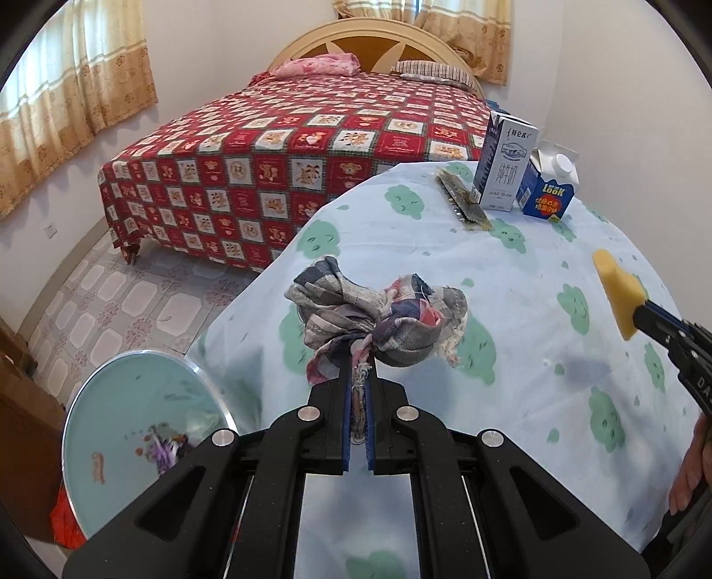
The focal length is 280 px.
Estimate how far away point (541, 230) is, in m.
0.302
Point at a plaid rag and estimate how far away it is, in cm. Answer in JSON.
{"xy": [401, 322], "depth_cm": 11.5}
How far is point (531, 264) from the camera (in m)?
0.264
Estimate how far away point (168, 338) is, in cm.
87.2
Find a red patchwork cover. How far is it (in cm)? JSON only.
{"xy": [228, 179], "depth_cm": 63.2}
